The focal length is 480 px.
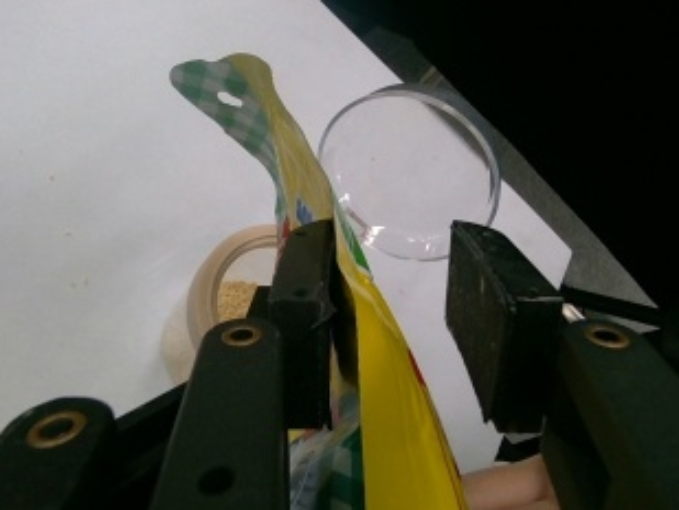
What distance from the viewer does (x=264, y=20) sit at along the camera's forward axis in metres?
0.40

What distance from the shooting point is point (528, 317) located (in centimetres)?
7.6

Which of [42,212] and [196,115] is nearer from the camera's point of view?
[42,212]

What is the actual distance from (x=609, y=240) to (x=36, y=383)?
1437 mm

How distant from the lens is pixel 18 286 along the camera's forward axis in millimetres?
251

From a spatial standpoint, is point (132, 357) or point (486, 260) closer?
point (486, 260)

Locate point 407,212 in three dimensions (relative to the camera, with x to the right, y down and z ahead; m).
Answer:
(0.031, -0.020, 0.219)

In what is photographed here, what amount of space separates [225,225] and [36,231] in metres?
0.11

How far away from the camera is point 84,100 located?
30.2 centimetres

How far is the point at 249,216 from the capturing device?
0.33 m

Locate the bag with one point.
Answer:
(374, 355)

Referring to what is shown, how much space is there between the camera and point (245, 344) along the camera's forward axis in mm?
71

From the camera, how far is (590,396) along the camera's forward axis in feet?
0.21

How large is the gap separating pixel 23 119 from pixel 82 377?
0.16 m

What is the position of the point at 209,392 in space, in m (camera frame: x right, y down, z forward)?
(-0.016, 0.017, 0.060)

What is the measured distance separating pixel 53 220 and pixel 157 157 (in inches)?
2.93

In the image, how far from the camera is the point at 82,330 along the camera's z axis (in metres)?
0.26

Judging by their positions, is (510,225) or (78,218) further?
(510,225)
